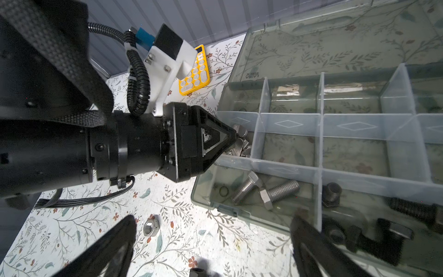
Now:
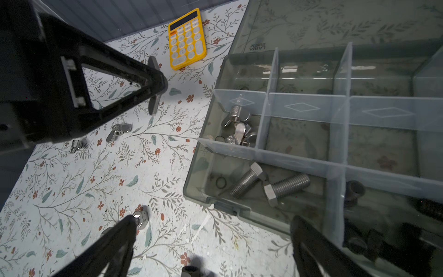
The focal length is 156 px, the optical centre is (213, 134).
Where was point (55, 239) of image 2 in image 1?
[73, 249]
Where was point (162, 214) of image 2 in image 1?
[171, 222]
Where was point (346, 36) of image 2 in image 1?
[325, 65]
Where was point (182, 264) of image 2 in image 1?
[190, 267]
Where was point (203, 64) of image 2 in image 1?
[207, 90]
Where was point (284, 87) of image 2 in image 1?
[276, 107]
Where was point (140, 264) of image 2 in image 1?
[151, 269]
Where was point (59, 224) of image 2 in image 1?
[76, 236]
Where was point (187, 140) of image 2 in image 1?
hidden
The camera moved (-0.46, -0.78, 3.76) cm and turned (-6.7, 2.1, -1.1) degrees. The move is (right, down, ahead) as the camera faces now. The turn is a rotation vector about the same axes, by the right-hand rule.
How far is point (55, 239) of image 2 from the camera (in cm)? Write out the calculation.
In image 1: (73, 249)
Lens distortion: small, but non-square pixels can throw off triangulation
Depth ≈ 29.8 cm
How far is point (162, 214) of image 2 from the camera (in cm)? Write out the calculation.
In image 1: (171, 222)
Lens distortion: small, but non-square pixels can throw off triangulation
Depth ≈ 23.6 cm
